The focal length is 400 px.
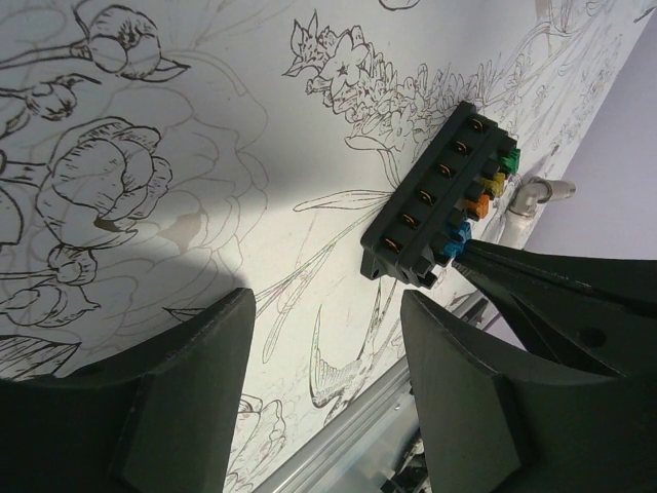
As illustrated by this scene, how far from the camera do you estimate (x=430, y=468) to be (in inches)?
4.19

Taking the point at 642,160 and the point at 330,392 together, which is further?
the point at 642,160

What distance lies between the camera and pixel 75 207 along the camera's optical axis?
0.089 meters

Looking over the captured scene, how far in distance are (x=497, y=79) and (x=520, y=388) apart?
0.224 m

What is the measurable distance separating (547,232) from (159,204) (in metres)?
0.747

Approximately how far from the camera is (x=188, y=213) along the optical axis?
0.113 meters

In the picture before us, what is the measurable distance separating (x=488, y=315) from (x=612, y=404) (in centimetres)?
55.8

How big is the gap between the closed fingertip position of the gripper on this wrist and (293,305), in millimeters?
38

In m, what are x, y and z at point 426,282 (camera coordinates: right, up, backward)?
(0.052, -0.019, -0.214)

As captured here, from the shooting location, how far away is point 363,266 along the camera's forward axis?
219 mm

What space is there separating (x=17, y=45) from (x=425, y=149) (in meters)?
0.174

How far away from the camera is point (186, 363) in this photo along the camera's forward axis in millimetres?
83

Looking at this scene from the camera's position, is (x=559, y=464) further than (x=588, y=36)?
No

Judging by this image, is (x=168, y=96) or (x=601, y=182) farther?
(x=601, y=182)

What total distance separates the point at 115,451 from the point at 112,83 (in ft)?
0.226

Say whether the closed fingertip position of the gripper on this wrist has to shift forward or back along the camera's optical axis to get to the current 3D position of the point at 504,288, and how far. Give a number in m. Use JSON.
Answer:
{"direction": "forward", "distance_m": 0.029}

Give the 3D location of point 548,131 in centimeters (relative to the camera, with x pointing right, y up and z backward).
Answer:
(22.1, 11.7, -40.1)

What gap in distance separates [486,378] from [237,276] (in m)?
0.097

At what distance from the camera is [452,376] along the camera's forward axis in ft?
0.285

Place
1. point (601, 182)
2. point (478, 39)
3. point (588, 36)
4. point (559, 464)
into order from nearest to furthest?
point (559, 464) < point (478, 39) < point (588, 36) < point (601, 182)

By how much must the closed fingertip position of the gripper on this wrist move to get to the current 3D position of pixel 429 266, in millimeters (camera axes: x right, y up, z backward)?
(57, 9, -53)

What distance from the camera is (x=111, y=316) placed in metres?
0.111

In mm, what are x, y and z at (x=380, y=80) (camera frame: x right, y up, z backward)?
(19, 62, -149)

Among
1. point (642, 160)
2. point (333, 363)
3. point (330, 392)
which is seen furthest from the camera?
point (642, 160)

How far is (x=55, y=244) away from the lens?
89mm

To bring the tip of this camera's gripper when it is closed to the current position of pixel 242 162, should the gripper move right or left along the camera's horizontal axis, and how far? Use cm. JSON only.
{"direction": "left", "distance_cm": 1.9}

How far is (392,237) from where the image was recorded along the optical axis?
0.656ft
